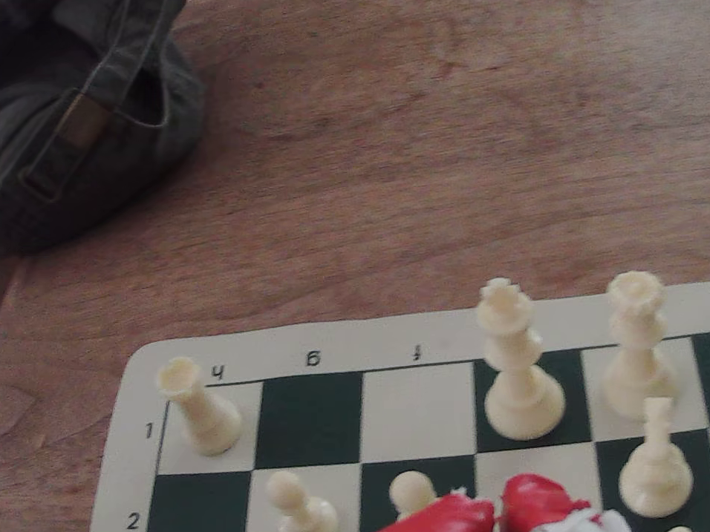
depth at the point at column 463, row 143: 385mm
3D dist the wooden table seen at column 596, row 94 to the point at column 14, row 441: 286mm
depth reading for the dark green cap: 395mm
